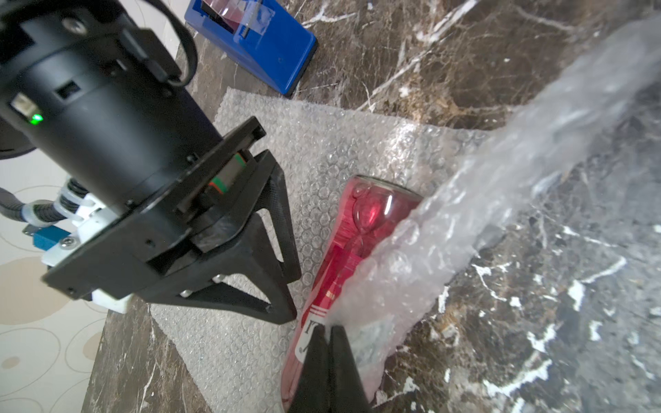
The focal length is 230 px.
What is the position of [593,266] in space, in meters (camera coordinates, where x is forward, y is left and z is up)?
(0.113, -0.130, -0.028)

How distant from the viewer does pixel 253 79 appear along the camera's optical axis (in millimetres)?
290

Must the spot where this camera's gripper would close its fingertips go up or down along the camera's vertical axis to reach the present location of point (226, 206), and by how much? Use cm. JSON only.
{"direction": "up", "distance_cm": 5.0}

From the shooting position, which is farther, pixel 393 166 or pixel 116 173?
pixel 393 166

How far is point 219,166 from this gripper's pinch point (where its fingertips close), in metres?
0.079

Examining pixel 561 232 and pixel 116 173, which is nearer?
pixel 116 173

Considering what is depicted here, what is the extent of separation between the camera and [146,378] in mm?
319

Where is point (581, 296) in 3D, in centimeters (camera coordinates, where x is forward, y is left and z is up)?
(11.4, -12.5, -4.2)

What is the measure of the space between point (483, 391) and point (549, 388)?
30 mm

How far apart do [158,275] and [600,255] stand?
20.1 centimetres

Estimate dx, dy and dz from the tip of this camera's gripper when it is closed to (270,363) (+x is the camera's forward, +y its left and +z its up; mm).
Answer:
(113, 52, -82)

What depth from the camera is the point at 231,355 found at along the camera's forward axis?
23.7 centimetres

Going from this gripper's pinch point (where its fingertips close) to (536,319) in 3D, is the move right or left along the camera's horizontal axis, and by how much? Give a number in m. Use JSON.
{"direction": "right", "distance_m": 0.109}

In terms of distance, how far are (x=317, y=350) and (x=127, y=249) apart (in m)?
0.069

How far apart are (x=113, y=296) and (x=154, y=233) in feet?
0.158

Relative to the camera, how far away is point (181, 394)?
0.888 ft

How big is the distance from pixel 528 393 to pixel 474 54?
0.189m

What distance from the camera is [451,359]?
13.8cm

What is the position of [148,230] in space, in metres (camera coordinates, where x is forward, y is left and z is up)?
(0.069, 0.054, -0.007)

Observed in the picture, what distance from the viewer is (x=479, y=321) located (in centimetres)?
13.3

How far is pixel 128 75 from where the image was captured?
3.23 inches

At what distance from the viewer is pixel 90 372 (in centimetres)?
45.3

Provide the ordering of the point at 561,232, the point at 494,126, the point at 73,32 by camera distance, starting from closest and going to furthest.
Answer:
the point at 73,32 < the point at 561,232 < the point at 494,126

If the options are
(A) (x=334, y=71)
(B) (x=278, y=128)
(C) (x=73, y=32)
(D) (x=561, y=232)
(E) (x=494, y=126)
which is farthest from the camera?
(B) (x=278, y=128)

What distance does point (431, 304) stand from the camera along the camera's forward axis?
13.6 centimetres

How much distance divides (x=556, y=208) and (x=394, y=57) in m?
0.148

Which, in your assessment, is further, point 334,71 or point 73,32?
point 334,71
